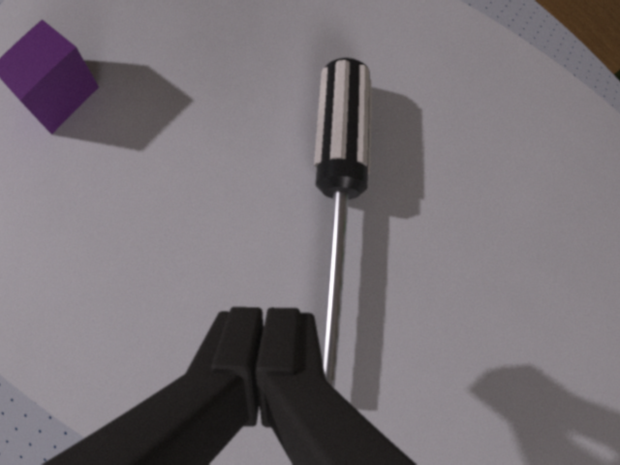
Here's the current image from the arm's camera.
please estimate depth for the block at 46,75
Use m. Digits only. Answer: 0.124
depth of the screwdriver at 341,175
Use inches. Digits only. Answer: 5.5
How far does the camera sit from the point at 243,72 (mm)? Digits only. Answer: 169
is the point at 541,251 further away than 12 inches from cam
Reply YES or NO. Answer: NO
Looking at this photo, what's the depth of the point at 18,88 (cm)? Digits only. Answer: 12.1
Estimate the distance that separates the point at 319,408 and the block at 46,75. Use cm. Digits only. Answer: 15.4
